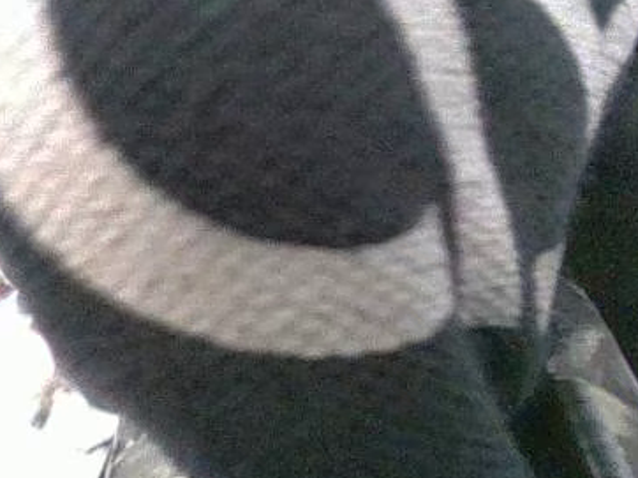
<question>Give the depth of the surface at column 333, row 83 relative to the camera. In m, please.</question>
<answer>0.063 m.</answer>
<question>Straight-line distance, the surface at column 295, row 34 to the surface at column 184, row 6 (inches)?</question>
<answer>0.4 in.</answer>
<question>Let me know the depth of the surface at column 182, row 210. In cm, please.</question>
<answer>6.4 cm.</answer>
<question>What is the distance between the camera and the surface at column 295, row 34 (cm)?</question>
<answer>6.1 cm.</answer>
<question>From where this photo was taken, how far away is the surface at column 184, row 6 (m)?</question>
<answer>0.058 m.</answer>
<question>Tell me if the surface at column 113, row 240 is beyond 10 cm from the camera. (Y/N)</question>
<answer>N.</answer>
